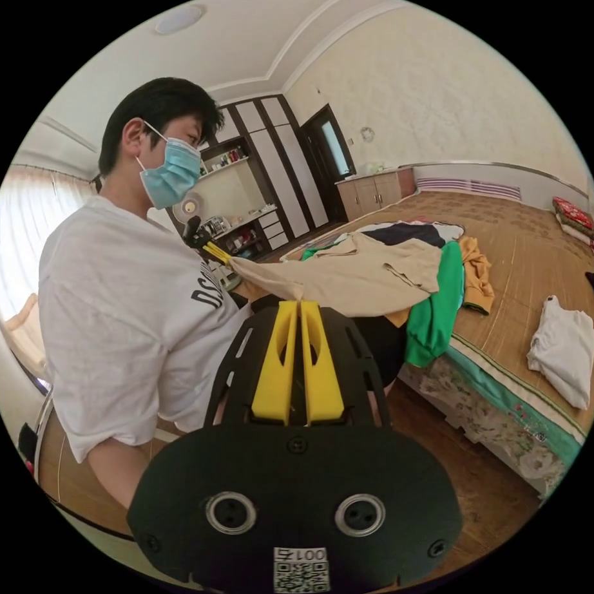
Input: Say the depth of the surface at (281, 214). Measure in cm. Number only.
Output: 315.0
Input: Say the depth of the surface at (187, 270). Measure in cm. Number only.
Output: 29.4
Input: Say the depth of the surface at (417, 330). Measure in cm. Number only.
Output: 39.4
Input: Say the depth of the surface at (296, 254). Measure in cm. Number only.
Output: 122.8
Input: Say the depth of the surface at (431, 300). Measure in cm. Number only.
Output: 40.5
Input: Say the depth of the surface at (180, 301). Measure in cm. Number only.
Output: 25.6
